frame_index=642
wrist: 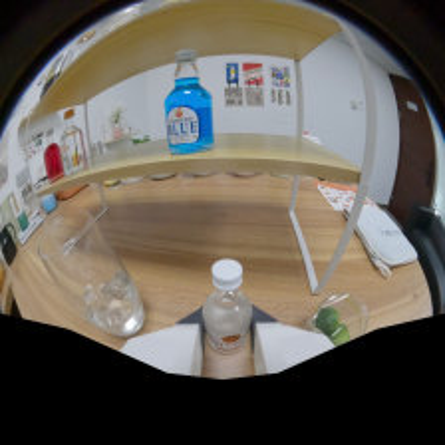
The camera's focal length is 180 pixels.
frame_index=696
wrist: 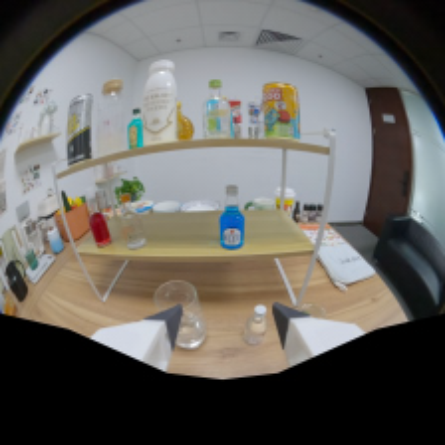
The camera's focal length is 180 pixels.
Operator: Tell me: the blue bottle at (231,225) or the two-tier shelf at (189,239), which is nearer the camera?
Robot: blue bottle
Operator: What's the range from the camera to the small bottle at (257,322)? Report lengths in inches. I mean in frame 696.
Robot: 9
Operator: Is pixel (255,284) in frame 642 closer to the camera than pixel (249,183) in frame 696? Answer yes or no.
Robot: yes
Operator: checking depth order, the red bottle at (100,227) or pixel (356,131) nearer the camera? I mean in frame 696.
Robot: red bottle at (100,227)
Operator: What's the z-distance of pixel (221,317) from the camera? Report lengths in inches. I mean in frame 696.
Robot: 13
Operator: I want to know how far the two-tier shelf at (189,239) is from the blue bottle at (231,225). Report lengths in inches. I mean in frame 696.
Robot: 4
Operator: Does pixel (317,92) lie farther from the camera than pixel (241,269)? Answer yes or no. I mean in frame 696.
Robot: yes
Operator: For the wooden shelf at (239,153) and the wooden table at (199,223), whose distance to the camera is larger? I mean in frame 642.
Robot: wooden table
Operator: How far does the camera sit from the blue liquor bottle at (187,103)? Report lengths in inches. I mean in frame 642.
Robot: 4
